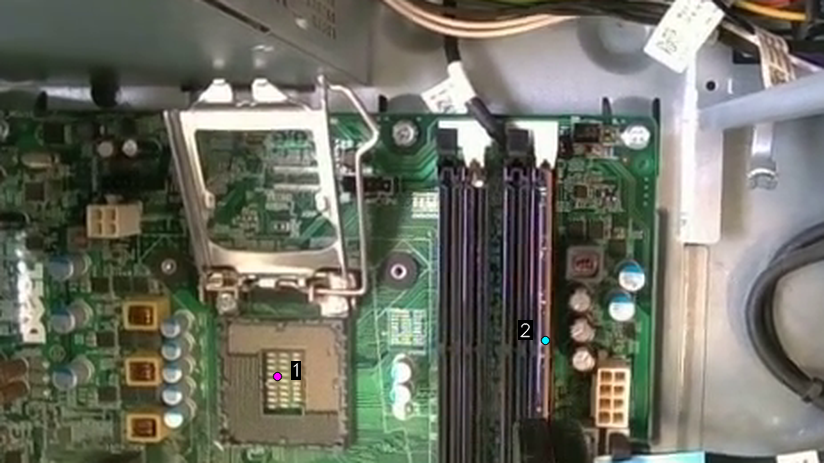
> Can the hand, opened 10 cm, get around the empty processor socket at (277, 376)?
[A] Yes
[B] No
[A] Yes
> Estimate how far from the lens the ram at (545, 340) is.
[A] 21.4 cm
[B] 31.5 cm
[A] 21.4 cm
